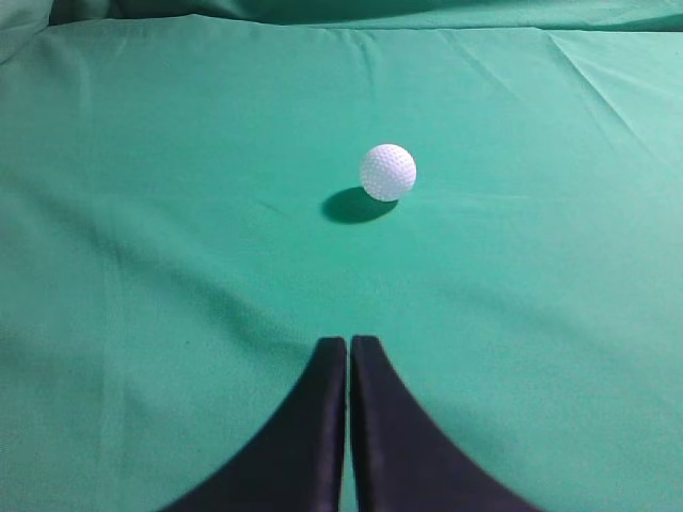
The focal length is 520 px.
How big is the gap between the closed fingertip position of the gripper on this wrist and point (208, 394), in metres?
0.142

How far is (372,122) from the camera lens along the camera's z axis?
419 millimetres

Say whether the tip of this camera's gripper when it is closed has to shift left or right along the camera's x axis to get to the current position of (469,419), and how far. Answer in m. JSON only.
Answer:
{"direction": "right", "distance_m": 0.056}

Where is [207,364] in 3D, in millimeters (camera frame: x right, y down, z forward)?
(-64, 60, 252)

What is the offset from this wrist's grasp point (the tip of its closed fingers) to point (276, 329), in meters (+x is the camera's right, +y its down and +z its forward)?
(-0.035, 0.014, 0.145)

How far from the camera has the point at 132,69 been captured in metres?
0.457

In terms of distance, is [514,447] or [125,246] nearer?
[514,447]

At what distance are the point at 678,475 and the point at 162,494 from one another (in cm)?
21.8

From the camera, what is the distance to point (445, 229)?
1.078ft

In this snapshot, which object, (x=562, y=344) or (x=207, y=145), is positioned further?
(x=207, y=145)

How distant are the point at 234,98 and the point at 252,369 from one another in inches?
10.17

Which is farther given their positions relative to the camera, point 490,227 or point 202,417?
point 490,227

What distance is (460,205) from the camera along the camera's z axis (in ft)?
1.137

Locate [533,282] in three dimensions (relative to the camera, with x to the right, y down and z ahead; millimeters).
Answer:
(110, 25, 302)

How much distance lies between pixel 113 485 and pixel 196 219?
157 mm

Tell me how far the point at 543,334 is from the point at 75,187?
29.4cm

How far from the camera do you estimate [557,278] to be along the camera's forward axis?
0.304 meters

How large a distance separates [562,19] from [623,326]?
1.363ft

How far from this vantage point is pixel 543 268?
310 mm

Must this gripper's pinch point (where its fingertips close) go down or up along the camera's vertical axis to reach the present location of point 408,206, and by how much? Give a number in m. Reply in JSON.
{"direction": "up", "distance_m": 0.053}

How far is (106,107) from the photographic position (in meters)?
0.412

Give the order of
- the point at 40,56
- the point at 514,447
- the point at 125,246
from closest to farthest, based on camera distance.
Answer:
the point at 514,447 < the point at 125,246 < the point at 40,56

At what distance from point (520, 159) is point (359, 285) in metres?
0.176

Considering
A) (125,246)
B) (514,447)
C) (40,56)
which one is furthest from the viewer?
(40,56)

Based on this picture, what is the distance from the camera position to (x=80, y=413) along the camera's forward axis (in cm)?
23.4

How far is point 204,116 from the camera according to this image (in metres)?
0.411

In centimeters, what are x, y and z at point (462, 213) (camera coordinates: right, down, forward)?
(7.8, -1.6, 34.0)
